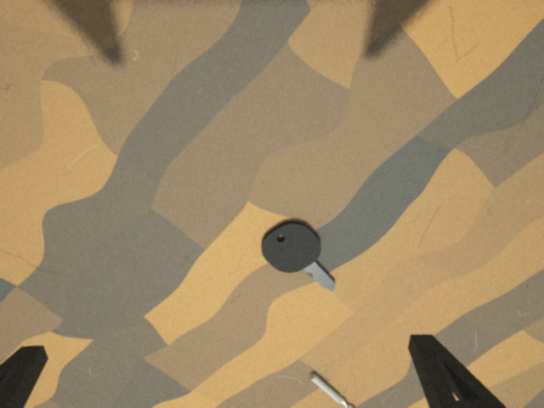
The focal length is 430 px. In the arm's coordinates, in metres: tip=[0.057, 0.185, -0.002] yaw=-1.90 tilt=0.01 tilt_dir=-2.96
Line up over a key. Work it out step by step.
Key: pixel (296, 251)
Where the gripper would land: (241, 170)
Gap right in the image ≈ 0.024 m
Gap up in the image ≈ -0.043 m
Image right, in the arm's axes = (cos(yaw), sin(yaw)) = (cos(-1.90), sin(-1.90)) = (-0.323, -0.946)
Image up, in the arm's axes = (-sin(yaw), cos(yaw)) = (0.946, -0.323)
Move = gap right · image right + gap up · image up = 0.024 · (-0.323, -0.946) + (-0.043) · (0.946, -0.323) = (-0.048, -0.009) m
Target = tip + move = (0.057, 0.185) + (-0.048, -0.009) = (0.009, 0.176) m
Distance to move = √((-0.048)² + (-0.009)²) = 0.049 m
Lined up before moving (within 0.02 m)? 0.049 ≥ 0.02, so no
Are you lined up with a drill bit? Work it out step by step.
Drill bit: pixel (329, 390)
Where the gripper would land: (241, 170)
Gap right in the image ≈ 0.046 m
Gap up in the image ≈ -0.147 m
Image right, in the arm's axes = (cos(yaw), sin(yaw)) = (cos(-1.90), sin(-1.90)) = (-0.323, -0.946)
Image up, in the arm's axes = (-sin(yaw), cos(yaw)) = (0.946, -0.323)
Move = gap right · image right + gap up · image up = 0.046 · (-0.323, -0.946) + (-0.147) · (0.946, -0.323) = (-0.154, 0.004) m
Target = tip + move = (0.057, 0.185) + (-0.154, 0.004) = (-0.097, 0.189) m
Distance to move = √((-0.154)² + 0.004²) = 0.154 m
Lined up (within 0.02 m)? 0.154 ≥ 0.02, so no
